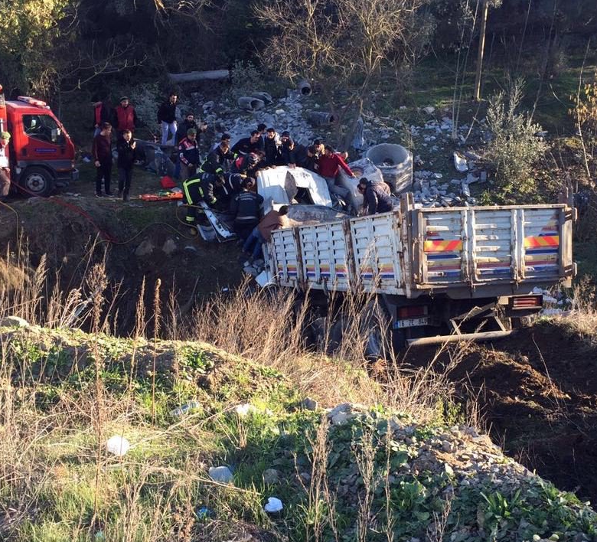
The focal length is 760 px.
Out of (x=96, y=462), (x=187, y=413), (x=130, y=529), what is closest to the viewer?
(x=130, y=529)

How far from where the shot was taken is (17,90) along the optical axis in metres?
20.2

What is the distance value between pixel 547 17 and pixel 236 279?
16.8 m

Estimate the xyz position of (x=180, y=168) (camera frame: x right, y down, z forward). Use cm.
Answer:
(-270, -235, 1748)

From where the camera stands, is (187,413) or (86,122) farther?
(86,122)

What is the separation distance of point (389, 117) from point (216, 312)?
11.8 m

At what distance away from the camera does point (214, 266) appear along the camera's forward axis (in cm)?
1472

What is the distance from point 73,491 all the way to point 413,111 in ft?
60.8

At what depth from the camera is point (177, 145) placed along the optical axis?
707 inches

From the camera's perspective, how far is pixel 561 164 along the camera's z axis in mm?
18462

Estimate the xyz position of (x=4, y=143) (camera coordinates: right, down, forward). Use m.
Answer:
(-5.57, -2.41, 14.60)

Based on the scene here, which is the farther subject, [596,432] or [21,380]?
[596,432]

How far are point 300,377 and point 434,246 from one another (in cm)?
263

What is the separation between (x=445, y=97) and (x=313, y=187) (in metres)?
9.09

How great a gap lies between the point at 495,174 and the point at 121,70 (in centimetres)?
1126

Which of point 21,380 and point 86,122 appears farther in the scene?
point 86,122

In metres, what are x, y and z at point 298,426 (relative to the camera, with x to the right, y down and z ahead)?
(0.00, 1.02, 4.99)

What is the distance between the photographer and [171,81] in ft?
77.3

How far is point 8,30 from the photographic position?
18541 millimetres

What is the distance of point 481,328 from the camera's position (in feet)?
32.5

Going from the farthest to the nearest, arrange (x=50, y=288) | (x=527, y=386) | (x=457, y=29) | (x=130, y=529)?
(x=457, y=29) > (x=50, y=288) > (x=527, y=386) > (x=130, y=529)

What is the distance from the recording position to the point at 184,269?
14.8 metres

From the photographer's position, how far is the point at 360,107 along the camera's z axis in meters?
19.4
